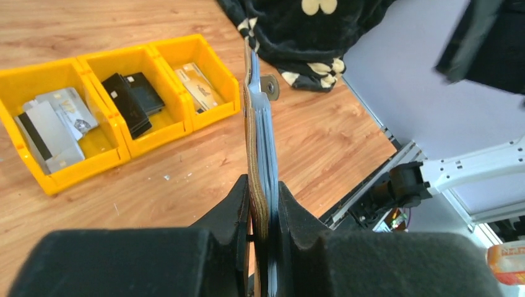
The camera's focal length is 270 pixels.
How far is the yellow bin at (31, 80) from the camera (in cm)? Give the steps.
Real span: about 18.4 cm
Opposite edges: (33, 65), (85, 179)
Span in pixels = sqrt((85 - 33)^2 + (179 - 65)^2) = 125 px
Distance = focal length * real span / span in pixels = 270 * 18.4 / 125 = 39.7 cm
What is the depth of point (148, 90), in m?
0.51
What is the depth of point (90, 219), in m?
0.40
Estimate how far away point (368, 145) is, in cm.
76.0
